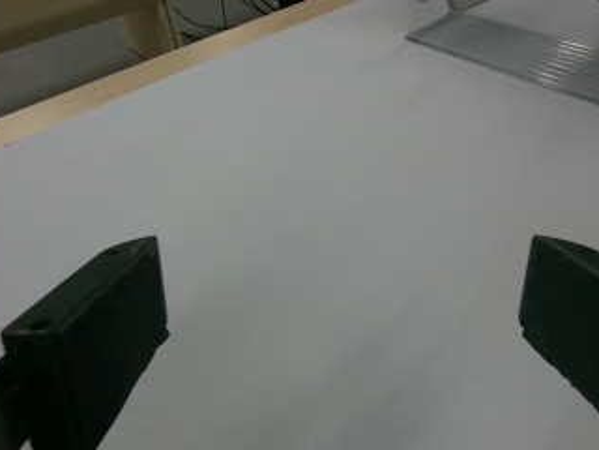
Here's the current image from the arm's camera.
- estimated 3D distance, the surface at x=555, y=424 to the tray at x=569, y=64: 338mm.
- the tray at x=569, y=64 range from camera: 366mm.
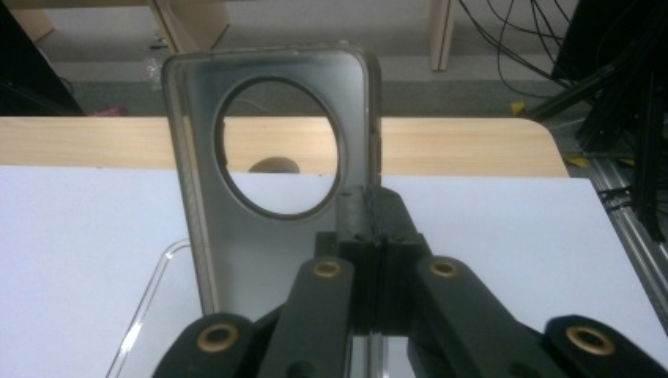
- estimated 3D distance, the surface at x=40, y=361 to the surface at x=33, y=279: 65mm.
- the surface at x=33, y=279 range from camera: 239mm.
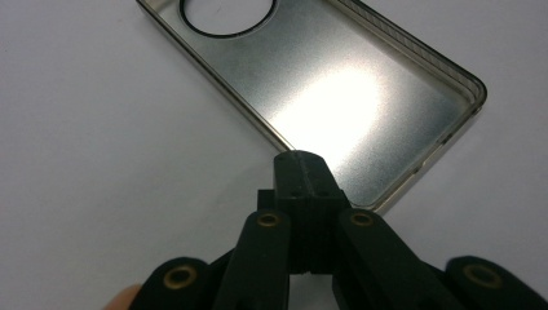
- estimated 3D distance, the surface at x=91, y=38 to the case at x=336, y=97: 138mm.
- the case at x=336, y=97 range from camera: 131mm.
